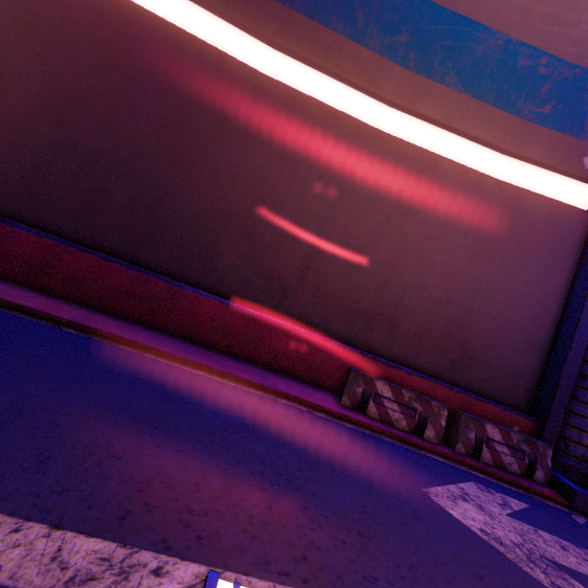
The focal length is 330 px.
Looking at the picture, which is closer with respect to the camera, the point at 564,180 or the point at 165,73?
the point at 165,73

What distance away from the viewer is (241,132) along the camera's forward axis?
9281 millimetres

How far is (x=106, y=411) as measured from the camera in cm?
426

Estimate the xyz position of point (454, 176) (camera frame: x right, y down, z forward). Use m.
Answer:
(4.86, -3.57, 9.72)

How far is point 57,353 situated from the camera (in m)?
5.41

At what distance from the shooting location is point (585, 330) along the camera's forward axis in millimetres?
8693

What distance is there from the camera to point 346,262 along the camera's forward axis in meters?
9.69

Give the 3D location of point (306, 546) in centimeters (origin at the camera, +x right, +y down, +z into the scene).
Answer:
(12, 234, 322)

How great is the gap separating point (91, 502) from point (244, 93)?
9704 mm

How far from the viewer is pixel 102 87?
854cm

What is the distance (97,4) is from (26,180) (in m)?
4.76

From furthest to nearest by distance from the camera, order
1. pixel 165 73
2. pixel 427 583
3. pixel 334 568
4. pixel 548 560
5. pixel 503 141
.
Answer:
pixel 503 141 → pixel 165 73 → pixel 548 560 → pixel 427 583 → pixel 334 568

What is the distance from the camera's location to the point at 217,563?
8.85 ft

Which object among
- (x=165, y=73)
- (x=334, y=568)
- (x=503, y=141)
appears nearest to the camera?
(x=334, y=568)

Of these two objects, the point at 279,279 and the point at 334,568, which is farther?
the point at 279,279

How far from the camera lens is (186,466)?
3.77 metres

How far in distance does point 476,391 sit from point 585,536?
3.90m

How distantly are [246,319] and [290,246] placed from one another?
95.2 inches

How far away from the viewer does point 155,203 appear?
8.99 meters

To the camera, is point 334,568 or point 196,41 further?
point 196,41

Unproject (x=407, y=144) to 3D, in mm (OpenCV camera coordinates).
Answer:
(3414, -4480, 9671)

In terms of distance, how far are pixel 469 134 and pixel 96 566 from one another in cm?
1164

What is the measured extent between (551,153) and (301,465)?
1086 cm
